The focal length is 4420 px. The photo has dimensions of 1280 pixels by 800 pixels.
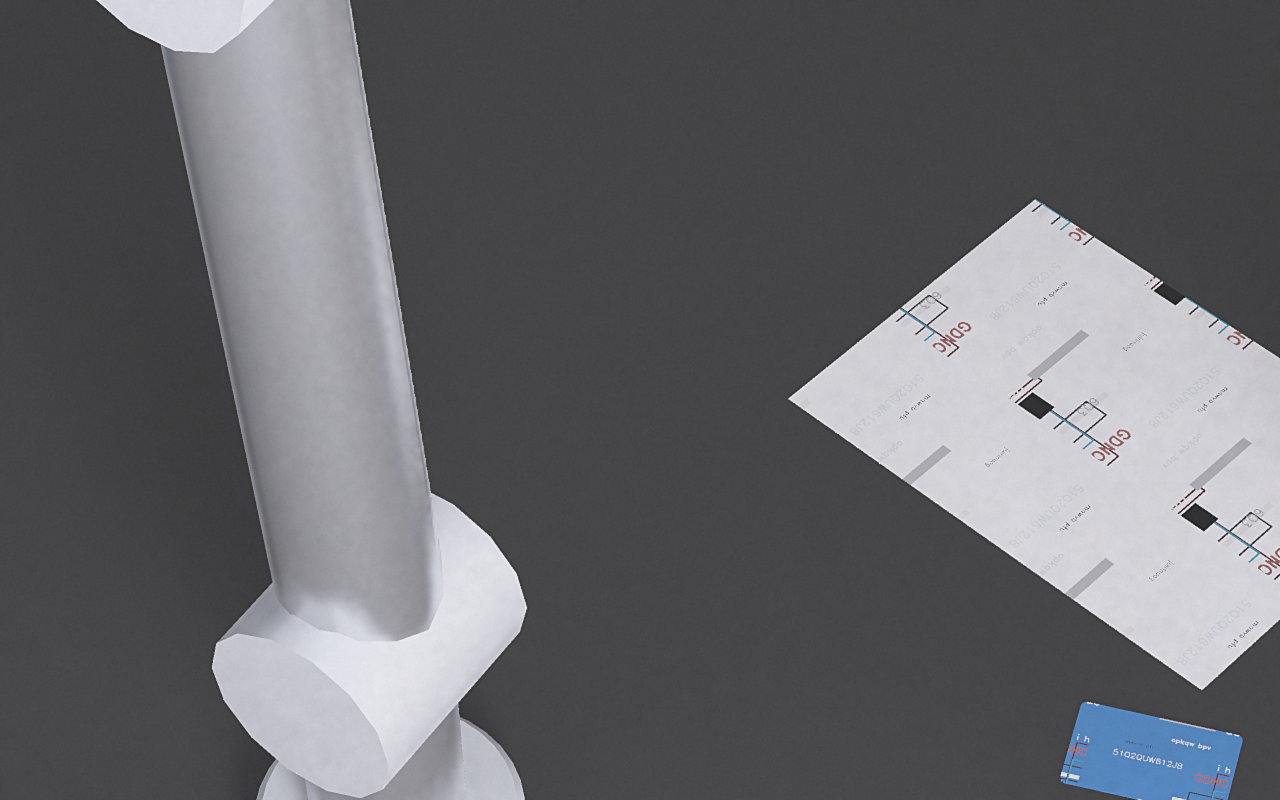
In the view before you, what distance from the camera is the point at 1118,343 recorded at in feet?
8.15

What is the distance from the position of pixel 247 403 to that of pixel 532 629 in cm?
41.9

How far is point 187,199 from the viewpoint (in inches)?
101.35

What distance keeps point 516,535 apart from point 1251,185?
49.3 centimetres

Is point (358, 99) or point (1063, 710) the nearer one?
point (358, 99)

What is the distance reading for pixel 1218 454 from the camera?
7.969 feet

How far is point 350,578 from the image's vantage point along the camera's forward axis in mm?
2043

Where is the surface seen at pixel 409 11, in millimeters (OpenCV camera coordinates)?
(-139, -235, 2673)

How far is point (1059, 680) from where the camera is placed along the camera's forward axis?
233.0 cm

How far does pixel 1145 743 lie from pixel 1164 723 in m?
0.02

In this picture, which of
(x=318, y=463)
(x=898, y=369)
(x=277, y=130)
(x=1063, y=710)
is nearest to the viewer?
(x=277, y=130)

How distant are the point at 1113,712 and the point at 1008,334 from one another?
0.27 meters

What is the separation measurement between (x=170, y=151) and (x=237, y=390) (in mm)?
640

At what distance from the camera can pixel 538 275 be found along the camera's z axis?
2.53 m

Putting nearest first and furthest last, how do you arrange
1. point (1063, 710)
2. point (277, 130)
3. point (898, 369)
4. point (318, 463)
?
point (277, 130) < point (318, 463) < point (1063, 710) < point (898, 369)

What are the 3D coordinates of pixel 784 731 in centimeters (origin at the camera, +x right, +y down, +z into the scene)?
(7.6, 17.3, 231.2)

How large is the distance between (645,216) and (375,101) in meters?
0.19

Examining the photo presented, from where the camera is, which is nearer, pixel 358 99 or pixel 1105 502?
pixel 358 99

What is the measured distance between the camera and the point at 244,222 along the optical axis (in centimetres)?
187.8

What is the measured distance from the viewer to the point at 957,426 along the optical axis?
8.027ft

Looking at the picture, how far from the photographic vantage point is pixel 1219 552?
2.38 metres

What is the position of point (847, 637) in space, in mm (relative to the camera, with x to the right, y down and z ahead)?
(110, 126, 2352)

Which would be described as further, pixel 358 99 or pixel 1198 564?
pixel 1198 564
